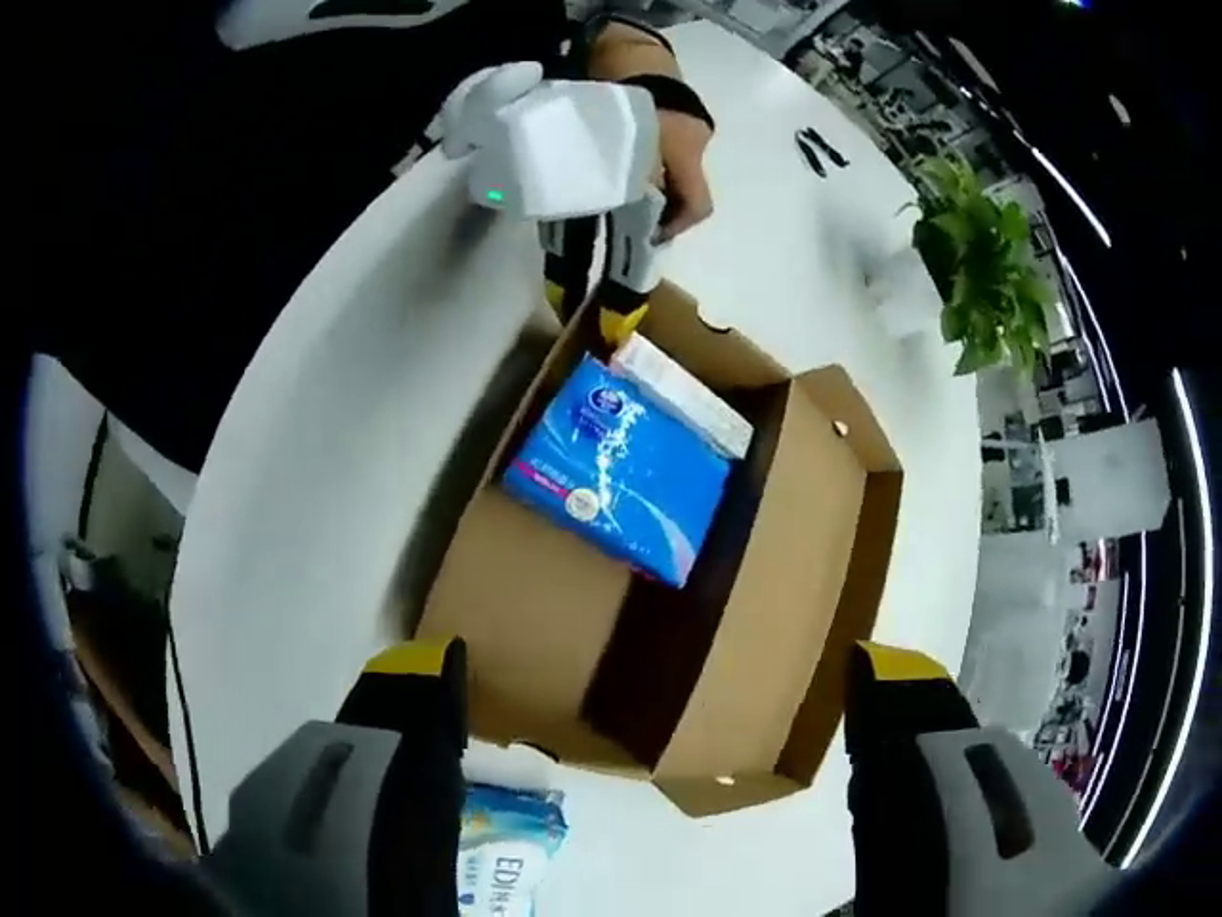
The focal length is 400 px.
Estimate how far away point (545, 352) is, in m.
0.30
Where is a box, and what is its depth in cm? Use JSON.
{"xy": [701, 688], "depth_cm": 21.3}
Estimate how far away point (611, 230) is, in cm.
20.2
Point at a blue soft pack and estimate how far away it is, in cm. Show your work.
Pixel: (608, 467)
Opposite edges: (588, 539), (665, 413)
Apparent span = sqrt((665 - 588)^2 + (539 - 413)^2) = 148 px
Actual span ≈ 9.5 cm
Depth = focal length * actual span / apparent span = 400 * 9.5 / 148 = 25.7 cm
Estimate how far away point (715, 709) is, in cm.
22.2
